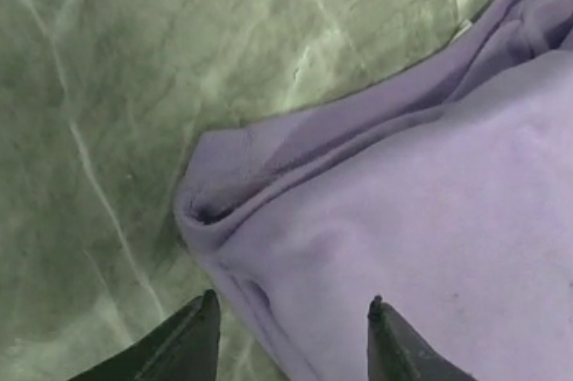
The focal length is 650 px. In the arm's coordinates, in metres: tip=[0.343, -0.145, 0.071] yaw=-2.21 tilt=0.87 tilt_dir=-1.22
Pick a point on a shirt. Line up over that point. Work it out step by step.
Shirt: at (532, 219)
Going straight down, the gripper lands at: (209, 270)
Offset right in the image ≈ 0.115 m
Offset up in the image ≈ 0.010 m
Image right, in the arm's axes = (cos(yaw), sin(yaw)) = (cos(-2.21), sin(-2.21)) = (-0.597, -0.803)
Image up, in the arm's axes = (-sin(yaw), cos(yaw)) = (0.803, -0.597)
Move = offset right · image right + offset up · image up = 0.115 · (-0.597, -0.803) + 0.010 · (0.803, -0.597) = (-0.061, -0.098) m
Goal = tip + move = (0.343, -0.145) + (-0.061, -0.098) = (0.282, -0.243) m
Length of the move = √((-0.061)² + (-0.098)²) = 0.115 m
Lined up to begin with (within 0.02 m)? 0.115 ≥ 0.02, so no
